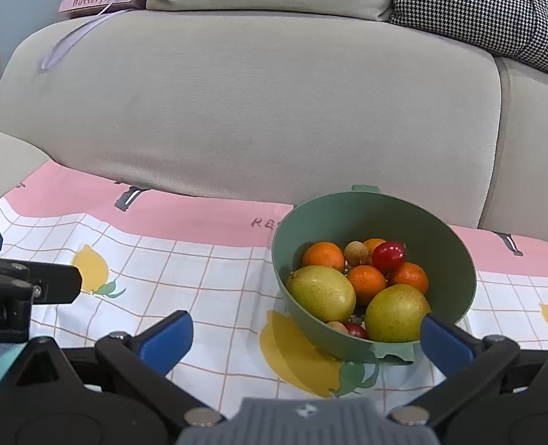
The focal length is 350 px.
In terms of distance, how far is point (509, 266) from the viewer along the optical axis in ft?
1.36

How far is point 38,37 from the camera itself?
542mm

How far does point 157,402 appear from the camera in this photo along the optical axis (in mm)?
63

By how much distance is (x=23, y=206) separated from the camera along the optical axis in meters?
0.46

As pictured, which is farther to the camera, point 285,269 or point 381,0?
point 381,0

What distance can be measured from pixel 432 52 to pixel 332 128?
0.672 ft

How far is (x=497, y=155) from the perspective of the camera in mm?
473

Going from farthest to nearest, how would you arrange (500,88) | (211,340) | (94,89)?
(94,89) → (500,88) → (211,340)

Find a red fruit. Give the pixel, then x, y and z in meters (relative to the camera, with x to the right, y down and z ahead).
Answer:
(389, 256), at (0.118, 0.034, 0.351)

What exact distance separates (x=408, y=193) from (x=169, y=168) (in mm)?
371

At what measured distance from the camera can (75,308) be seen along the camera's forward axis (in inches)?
12.86

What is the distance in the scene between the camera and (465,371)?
2.66 inches

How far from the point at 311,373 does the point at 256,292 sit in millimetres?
110

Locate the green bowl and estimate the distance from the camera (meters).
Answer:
(445,244), 0.354 meters

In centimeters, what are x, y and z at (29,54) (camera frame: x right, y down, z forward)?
(-51.0, -34.2, 53.4)

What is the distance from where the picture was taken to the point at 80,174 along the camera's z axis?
1.801 feet

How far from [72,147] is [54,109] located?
8.8cm

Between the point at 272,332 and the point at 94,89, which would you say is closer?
the point at 272,332

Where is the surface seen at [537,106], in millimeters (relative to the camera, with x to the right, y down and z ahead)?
(428, -197, 442)
